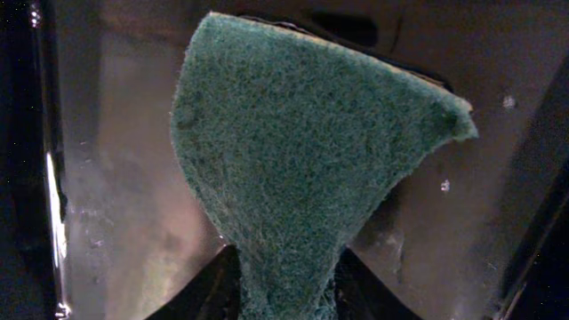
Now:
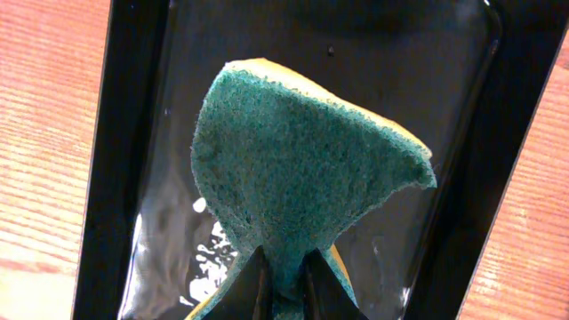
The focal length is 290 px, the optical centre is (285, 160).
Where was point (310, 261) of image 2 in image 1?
on the gripper
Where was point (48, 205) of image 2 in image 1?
out of view
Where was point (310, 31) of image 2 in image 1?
out of view
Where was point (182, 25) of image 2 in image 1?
out of view
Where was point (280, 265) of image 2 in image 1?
moved
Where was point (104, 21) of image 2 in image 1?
out of view
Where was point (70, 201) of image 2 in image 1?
out of view
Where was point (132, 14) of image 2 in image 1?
out of view
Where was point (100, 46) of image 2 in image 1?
out of view
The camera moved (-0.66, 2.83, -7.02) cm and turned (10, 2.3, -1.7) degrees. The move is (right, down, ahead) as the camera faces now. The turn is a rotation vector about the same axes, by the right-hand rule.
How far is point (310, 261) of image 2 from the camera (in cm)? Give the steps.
In image 1: it moves with the camera, so can't triangulate
Estimated depth ≈ 8.0 cm
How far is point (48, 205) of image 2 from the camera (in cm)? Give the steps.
In image 1: out of view, so can't triangulate
Estimated depth ≈ 17.7 cm
